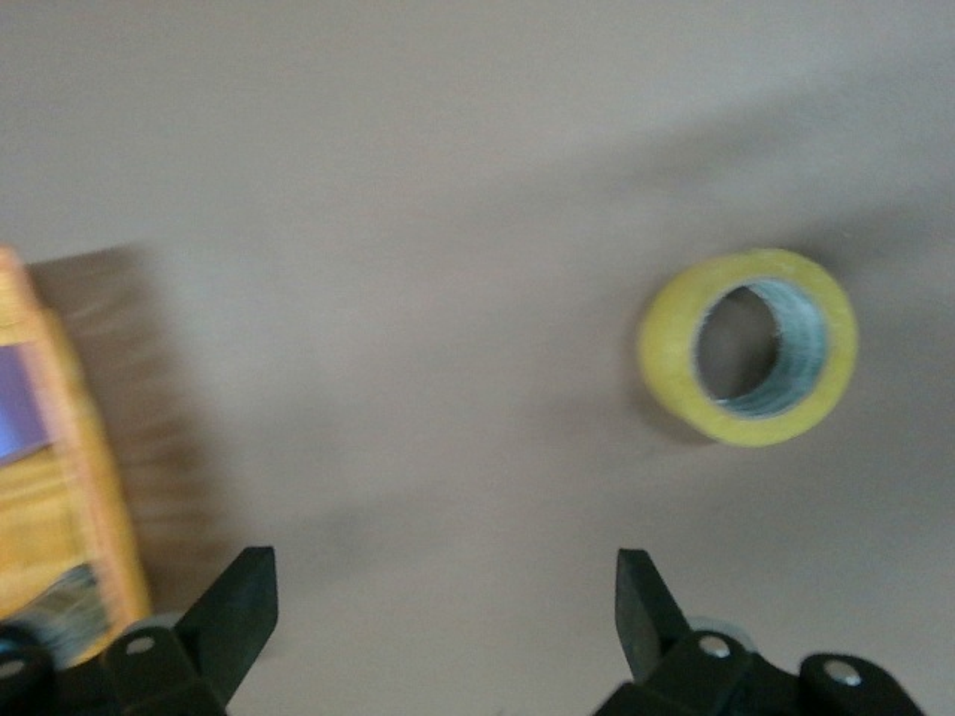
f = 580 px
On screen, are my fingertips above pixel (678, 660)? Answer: Yes.
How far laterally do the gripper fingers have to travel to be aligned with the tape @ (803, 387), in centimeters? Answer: 20.2 centimeters to the right.
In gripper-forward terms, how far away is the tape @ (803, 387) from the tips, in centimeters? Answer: 18.3 centimeters.
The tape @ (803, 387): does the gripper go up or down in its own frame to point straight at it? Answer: Up.
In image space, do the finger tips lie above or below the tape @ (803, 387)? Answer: Below.
